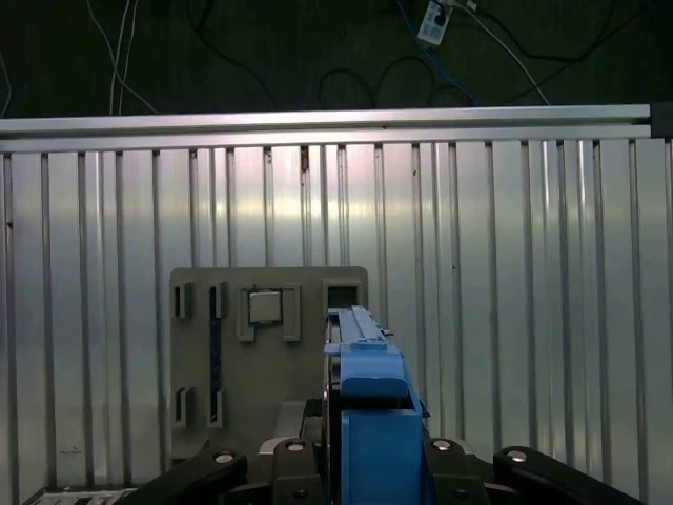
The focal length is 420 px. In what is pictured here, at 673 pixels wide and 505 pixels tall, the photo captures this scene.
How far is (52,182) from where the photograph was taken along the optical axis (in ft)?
1.46

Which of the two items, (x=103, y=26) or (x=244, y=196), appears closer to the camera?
(x=244, y=196)

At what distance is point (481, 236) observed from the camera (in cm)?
45.3

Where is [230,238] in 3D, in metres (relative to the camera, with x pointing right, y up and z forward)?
(-0.111, 0.020, 0.451)

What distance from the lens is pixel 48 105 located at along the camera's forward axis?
128.8 centimetres

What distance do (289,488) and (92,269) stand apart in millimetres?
438

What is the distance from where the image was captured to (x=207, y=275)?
1.441 ft

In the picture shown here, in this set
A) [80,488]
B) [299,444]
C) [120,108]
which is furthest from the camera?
[120,108]

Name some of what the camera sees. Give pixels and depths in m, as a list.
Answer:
- disk [369,404]: 0.116 m

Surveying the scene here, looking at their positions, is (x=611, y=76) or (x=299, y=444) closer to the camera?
(x=299, y=444)

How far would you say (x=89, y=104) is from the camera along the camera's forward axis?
1.29m

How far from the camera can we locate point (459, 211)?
17.84 inches

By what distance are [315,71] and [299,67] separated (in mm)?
53

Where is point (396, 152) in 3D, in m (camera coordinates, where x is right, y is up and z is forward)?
(0.068, 0.114, 0.453)

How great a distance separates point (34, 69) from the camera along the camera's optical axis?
129.1cm

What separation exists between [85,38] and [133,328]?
1.27 metres

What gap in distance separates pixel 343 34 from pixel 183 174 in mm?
1056

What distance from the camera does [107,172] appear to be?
0.45m
